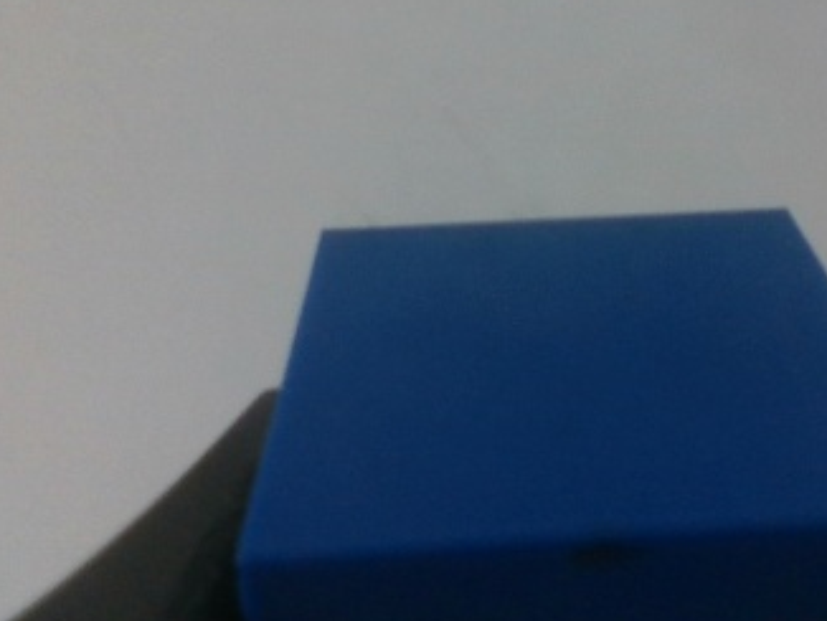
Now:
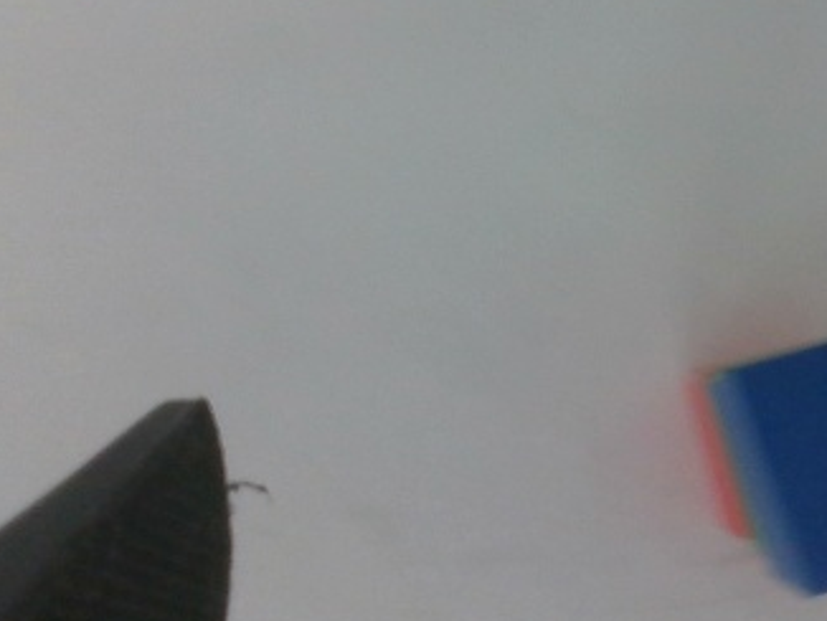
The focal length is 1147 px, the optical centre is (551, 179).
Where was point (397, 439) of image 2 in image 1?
[646, 120]
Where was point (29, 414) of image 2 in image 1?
out of view
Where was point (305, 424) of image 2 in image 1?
[496, 74]
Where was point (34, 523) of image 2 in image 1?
on the gripper
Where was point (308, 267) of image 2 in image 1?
out of view
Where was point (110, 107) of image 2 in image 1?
out of view
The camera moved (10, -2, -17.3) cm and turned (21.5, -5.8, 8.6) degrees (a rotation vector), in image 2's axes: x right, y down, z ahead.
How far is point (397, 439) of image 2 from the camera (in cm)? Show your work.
Same point in image 1: (646, 120)
Lens distortion: small
Without the rotation = (646, 120) rotated by (-21.5, 5.8, -8.6) degrees = (797, 541)
Disparity in x = 797 − 397 = 400 px
Pixels from centre = 797 − 551 = 246 px
Depth = (focal length × move right − pixels from centre × move ahead) ÷ disparity = (1147 × 10 − 246 × (-17.3)) ÷ 400 = (11470 − (-4255.8)) ÷ 400 = 15725.8 ÷ 400 = 39.3 cm
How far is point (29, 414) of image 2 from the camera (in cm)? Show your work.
Same point in image 1: out of view, so can't triangulate
Depth by eye ≈ 39.8 cm
